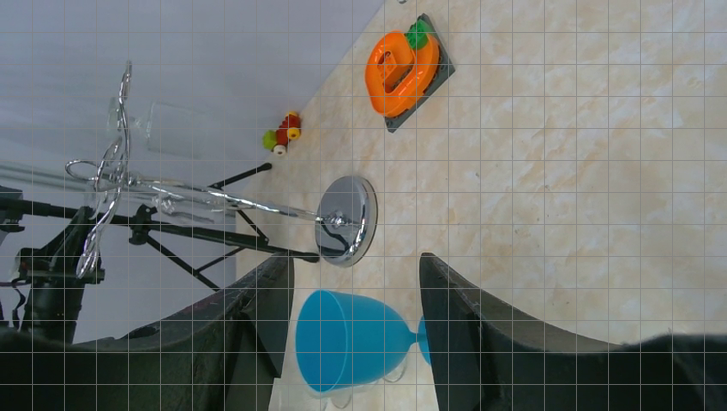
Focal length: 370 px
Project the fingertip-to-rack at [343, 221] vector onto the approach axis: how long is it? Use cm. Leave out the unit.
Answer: 27.6
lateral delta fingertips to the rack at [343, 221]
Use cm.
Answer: left by 2.7
